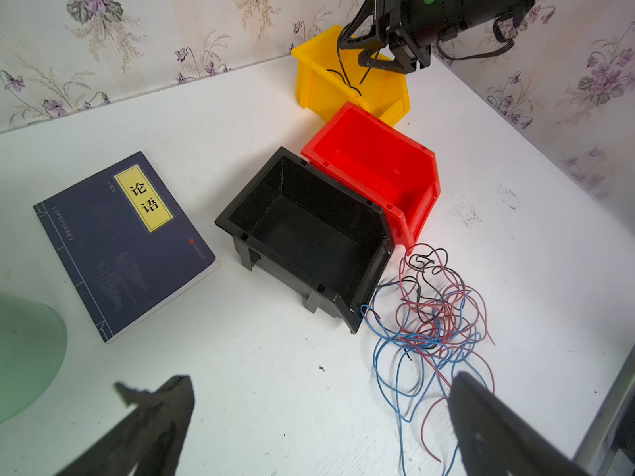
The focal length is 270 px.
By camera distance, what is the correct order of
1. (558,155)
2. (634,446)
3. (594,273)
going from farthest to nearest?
(558,155) > (594,273) > (634,446)

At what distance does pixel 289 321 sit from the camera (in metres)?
0.311

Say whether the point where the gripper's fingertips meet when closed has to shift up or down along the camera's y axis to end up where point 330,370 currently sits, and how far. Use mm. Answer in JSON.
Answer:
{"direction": "down", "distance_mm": 88}

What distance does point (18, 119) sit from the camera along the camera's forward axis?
1.199ft

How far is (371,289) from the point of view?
30.3 cm

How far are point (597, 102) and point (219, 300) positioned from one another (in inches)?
29.33

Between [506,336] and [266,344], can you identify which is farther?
[506,336]

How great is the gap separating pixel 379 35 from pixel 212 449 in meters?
0.454

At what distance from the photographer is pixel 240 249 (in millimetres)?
285

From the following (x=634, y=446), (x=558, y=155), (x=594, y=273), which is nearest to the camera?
(x=634, y=446)

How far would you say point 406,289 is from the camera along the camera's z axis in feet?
1.157

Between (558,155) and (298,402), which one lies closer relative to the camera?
(298,402)

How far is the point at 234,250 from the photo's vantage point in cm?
33.6

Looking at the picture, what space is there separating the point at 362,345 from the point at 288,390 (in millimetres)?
95

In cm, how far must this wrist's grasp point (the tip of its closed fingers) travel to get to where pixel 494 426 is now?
5.2

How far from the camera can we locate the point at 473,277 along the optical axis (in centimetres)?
37.7

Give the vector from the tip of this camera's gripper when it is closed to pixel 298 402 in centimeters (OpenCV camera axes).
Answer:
(-2.1, 11.0, 18.4)

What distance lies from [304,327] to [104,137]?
0.366 meters

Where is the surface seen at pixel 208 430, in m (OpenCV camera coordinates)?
(-0.104, 0.172, 0.258)

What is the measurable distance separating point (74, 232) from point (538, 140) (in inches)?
33.62

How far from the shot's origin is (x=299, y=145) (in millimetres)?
427

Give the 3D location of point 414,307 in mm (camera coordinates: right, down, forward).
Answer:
(125, 83, 344)

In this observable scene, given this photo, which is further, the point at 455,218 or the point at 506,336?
the point at 455,218

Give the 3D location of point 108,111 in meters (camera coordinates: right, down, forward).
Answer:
(-0.304, -0.173, 0.392)

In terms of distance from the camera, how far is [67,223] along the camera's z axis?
308 millimetres

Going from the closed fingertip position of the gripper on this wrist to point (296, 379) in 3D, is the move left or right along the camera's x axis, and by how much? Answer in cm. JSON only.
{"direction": "left", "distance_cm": 2.4}

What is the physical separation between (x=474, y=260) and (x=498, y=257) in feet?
0.142
